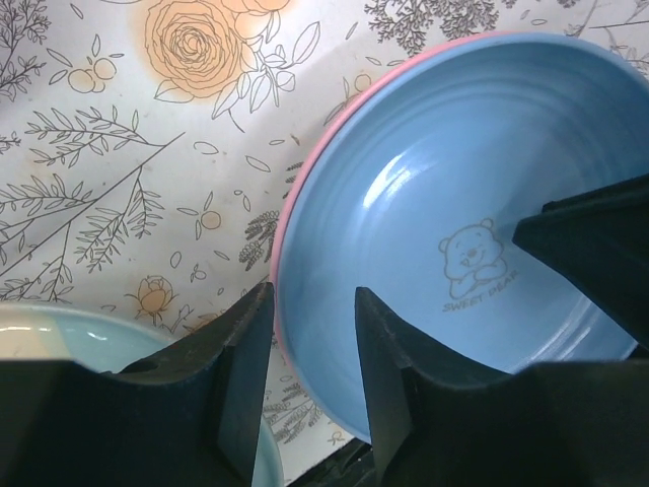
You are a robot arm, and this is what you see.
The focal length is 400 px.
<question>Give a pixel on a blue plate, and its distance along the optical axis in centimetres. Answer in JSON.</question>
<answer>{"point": [456, 183], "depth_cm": 18.3}</answer>
